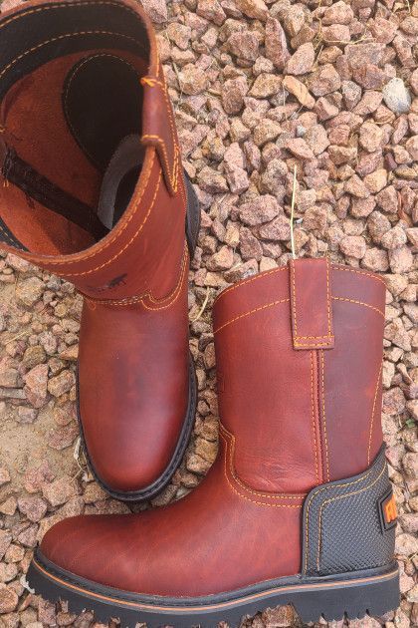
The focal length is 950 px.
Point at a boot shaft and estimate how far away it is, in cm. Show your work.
Location: (302, 373)
Edge pixels: (296, 492), (308, 261)
Size in the image = sqrt((308 - 296)^2 + (492 - 261)^2) = 231 px
True size: about 17.9 cm
Depth = focal length * true size / size in the image = 950 * 17.9 / 231 = 73.6 cm
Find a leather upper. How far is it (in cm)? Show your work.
Location: (256, 446)
Edge pixels: (142, 592), (378, 278)
Size in the image = sqrt((378 - 142)^2 + (592 - 278)^2) = 393 px
True size: about 30.8 cm
Depth = focal length * true size / size in the image = 950 * 30.8 / 393 = 74.5 cm
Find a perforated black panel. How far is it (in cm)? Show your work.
Location: (347, 524)
Edge pixels: (321, 574), (383, 449)
Size in the image = sqrt((383 - 321)^2 + (574 - 449)^2) = 140 px
True size: about 10.9 cm
Depth = focal length * true size / size in the image = 950 * 10.9 / 140 = 74.0 cm
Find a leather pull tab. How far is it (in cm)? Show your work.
Location: (160, 129)
Edge pixels: (149, 77), (174, 193)
Size in the image = sqrt((174 - 149)^2 + (193 - 77)^2) = 119 px
True size: about 8.1 cm
Depth = focal length * true size / size in the image = 950 * 8.1 / 119 = 64.7 cm
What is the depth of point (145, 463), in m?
0.777
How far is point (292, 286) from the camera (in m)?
0.727
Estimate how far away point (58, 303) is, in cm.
89.4
